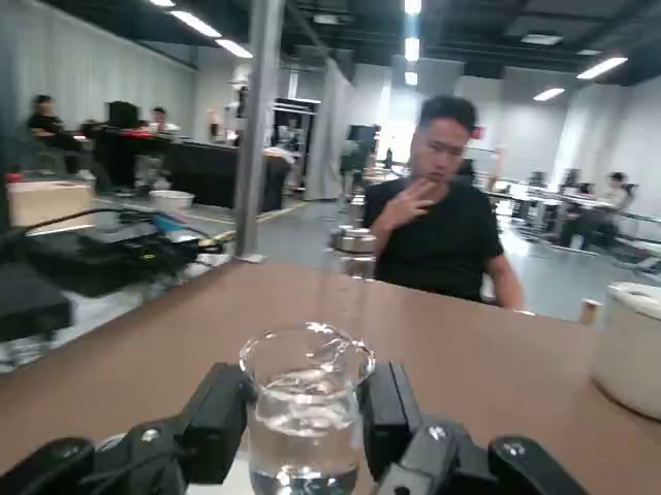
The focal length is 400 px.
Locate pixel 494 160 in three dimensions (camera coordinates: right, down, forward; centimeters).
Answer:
(270.7, -154.6, 671.5)

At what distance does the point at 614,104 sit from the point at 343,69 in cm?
444.7

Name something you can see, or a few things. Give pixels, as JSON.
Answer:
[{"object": "measuring cup", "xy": [307, 413]}]

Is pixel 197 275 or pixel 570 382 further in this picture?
pixel 197 275

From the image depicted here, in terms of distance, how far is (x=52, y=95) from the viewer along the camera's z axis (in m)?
5.59

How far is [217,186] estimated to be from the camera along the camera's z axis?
5.10 m

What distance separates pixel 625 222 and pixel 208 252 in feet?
23.66

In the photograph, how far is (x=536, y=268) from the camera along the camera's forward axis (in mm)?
5055

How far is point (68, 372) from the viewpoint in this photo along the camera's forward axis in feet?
1.32

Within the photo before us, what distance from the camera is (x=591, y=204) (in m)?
6.35

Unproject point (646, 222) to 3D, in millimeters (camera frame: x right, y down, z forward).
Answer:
(4676, -443, 5926)

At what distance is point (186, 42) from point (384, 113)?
332.5 cm

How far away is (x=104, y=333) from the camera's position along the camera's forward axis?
486 millimetres

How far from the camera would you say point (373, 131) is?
259.41 inches

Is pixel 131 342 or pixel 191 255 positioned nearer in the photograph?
pixel 131 342

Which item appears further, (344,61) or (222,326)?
(344,61)

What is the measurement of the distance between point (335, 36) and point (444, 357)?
6833 millimetres

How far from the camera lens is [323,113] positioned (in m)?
6.52
